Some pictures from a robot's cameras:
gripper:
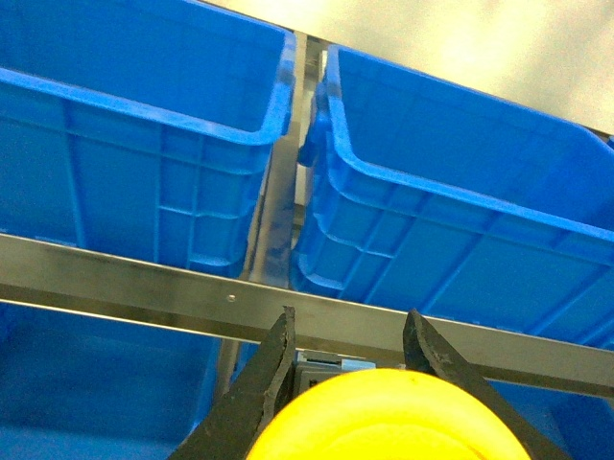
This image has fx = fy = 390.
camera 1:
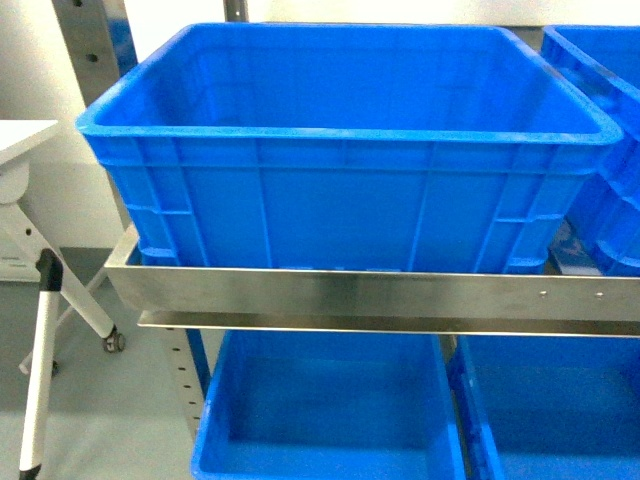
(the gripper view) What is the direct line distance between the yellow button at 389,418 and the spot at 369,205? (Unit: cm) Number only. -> 26.0
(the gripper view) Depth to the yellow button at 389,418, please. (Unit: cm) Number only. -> 6.5
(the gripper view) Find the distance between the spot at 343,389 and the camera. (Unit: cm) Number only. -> 6.8
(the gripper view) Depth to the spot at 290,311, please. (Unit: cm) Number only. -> 10.8
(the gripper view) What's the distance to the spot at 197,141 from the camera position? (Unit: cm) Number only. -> 27.4
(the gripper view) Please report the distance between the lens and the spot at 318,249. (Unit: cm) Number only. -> 35.4
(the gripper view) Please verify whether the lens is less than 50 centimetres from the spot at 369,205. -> yes
